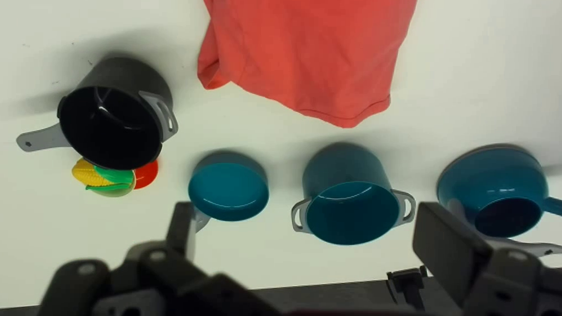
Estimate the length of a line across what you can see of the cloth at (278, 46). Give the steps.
Real size: about 21.0 cm
Edges: (201, 46), (400, 46)
Size in the image = 400 - 201 = 199 px
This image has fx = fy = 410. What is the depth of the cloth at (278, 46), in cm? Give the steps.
Distance from the camera = focal length * real size / size in the image = 410 * 21.0 / 199 = 43.3 cm
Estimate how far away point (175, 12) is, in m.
0.444
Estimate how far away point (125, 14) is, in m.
0.450
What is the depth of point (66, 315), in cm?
9.2
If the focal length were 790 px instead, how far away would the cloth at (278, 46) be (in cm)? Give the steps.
Distance from the camera = focal length * real size / size in the image = 790 * 21.0 / 199 = 83.4 cm
